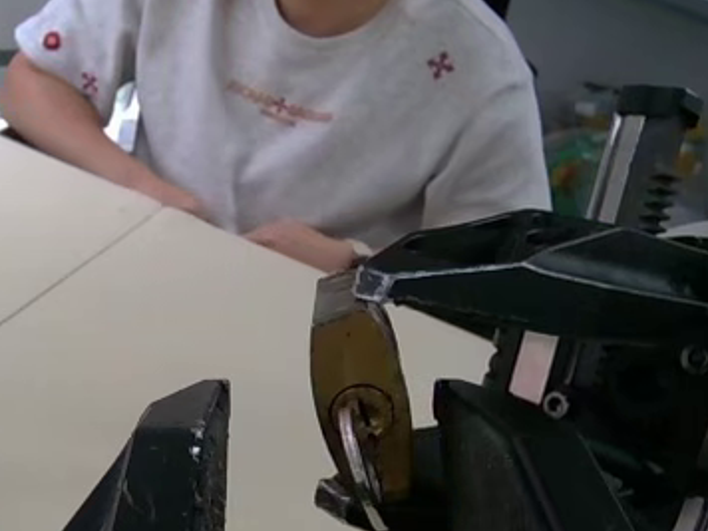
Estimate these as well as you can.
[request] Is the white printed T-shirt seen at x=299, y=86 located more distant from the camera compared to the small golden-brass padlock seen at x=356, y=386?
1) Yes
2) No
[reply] 1
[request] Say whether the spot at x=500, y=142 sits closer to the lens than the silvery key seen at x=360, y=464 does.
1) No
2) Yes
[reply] 1
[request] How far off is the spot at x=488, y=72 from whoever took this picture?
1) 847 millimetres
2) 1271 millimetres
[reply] 1
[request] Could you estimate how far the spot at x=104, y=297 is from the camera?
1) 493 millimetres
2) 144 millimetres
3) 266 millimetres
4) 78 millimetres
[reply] 1
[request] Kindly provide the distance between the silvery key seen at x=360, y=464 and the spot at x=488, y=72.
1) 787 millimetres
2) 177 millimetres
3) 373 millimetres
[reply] 1
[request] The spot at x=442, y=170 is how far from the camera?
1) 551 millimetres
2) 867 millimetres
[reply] 2
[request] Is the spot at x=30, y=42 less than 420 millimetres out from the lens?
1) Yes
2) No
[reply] 2
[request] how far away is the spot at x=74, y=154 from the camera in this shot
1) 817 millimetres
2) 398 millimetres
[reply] 1
